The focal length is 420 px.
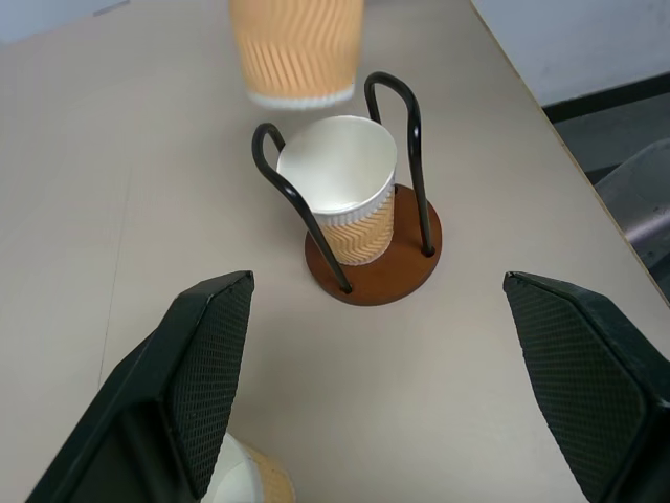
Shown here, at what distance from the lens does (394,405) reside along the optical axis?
0.864 ft

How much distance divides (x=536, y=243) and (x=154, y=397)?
11.31 inches

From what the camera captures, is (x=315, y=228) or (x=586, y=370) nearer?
(x=586, y=370)

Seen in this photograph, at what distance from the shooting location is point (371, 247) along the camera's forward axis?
0.906ft

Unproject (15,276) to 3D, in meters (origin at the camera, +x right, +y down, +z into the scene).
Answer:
(-0.307, 0.023, 0.390)

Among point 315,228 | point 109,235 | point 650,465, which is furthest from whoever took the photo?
point 109,235

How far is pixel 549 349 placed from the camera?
0.278 ft

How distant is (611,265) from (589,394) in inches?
9.73

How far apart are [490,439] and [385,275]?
122 mm

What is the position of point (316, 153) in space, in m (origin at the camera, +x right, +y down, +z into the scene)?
(-0.011, -0.060, 0.251)

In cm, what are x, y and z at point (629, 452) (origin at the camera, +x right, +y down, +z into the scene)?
(4.5, 3.1, 6.2)

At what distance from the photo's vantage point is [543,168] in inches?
12.44

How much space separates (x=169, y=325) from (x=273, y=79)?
5.56 inches

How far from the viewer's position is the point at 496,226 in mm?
301

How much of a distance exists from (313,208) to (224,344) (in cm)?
15.3

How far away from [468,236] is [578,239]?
74mm

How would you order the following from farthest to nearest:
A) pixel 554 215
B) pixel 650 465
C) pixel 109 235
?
pixel 109 235 > pixel 554 215 > pixel 650 465

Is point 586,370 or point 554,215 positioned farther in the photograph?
point 554,215

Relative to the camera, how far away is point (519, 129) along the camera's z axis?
0.336 metres

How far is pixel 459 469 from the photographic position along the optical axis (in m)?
0.239

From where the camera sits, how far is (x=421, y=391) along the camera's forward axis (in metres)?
0.263

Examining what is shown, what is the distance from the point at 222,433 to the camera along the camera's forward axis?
0.082 meters
